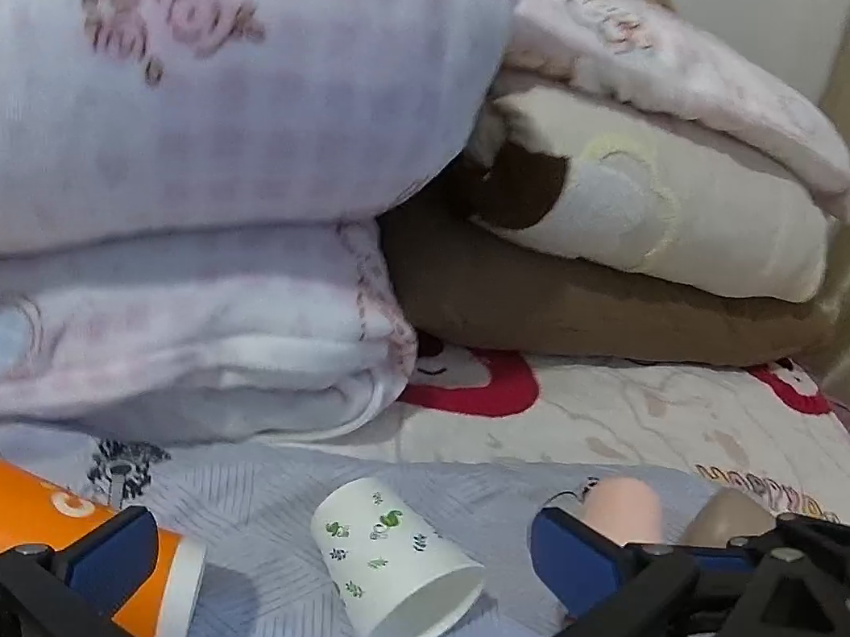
For the cup @ <405, 581>, the width is six centimetres.
In camera coordinates, the cup @ <405, 581> has a depth of twenty-six centimetres.
